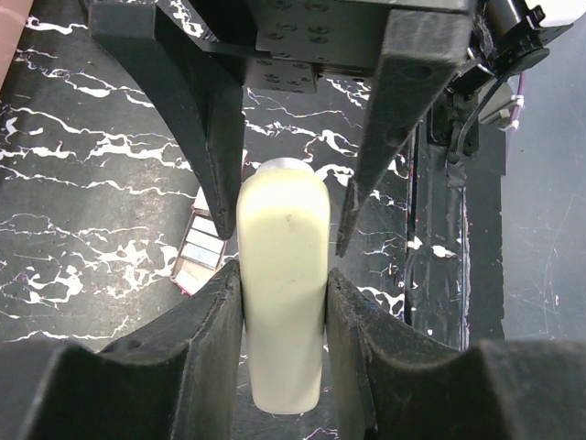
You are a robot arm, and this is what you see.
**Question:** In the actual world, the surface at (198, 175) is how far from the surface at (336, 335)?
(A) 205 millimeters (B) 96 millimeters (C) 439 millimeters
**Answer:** B

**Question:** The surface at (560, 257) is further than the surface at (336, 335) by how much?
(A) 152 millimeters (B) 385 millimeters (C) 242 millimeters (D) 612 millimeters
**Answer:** B

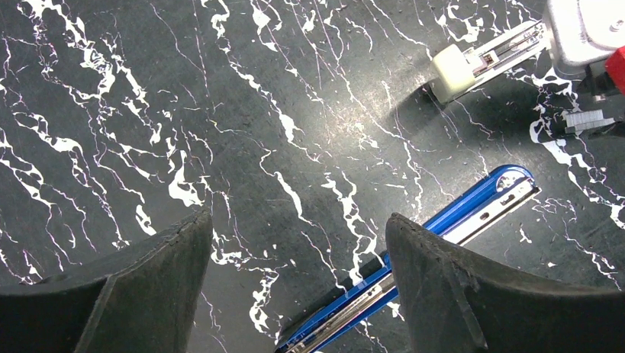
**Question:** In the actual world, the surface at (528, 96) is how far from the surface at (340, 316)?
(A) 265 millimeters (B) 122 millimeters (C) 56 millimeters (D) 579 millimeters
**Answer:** A

